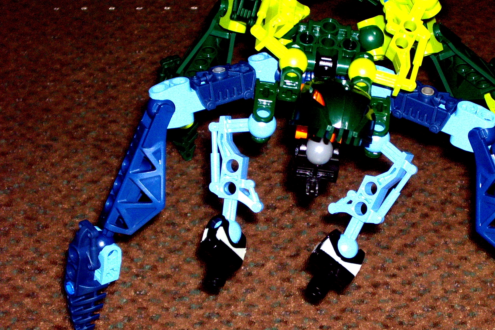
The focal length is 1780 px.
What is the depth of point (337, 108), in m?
0.625
